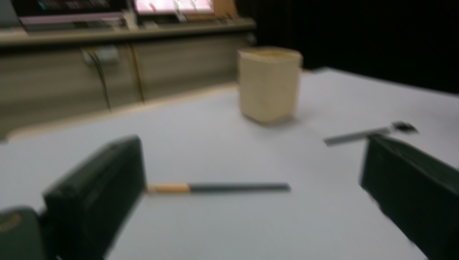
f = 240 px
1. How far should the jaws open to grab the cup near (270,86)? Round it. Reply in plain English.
10 cm, roughly.
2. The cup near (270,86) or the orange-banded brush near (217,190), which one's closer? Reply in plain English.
The orange-banded brush, I think.
